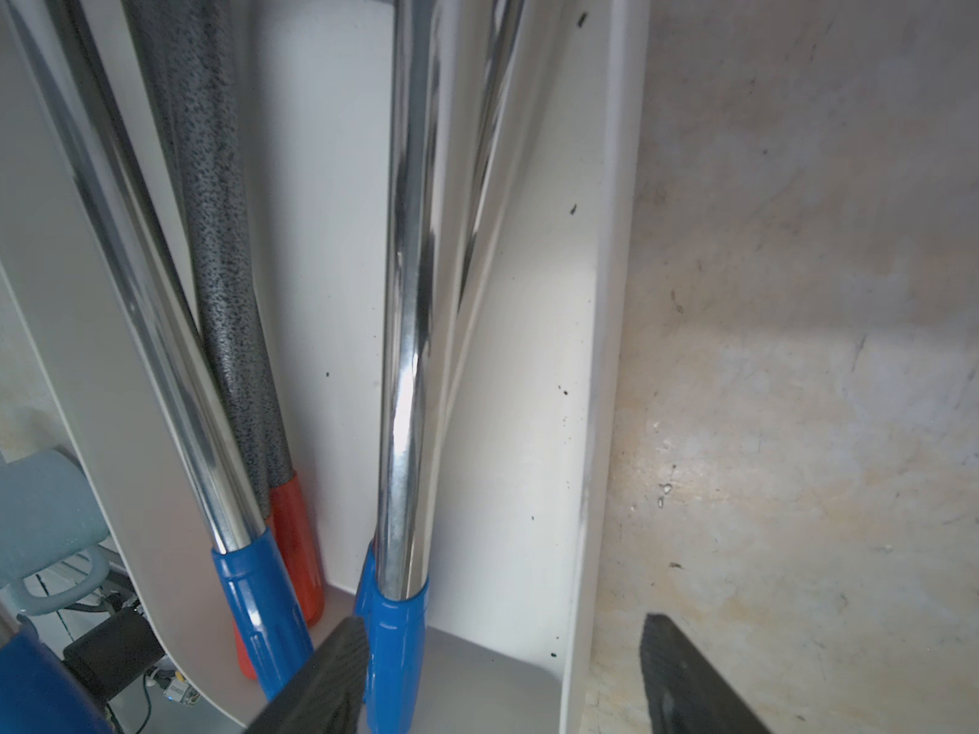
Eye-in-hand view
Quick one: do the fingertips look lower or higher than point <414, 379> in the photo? lower
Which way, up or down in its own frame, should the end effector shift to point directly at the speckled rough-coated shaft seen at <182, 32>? up
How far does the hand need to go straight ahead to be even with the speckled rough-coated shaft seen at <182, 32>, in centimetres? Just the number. 11.4
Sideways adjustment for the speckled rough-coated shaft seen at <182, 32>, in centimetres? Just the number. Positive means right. -11.4
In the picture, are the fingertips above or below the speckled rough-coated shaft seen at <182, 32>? below
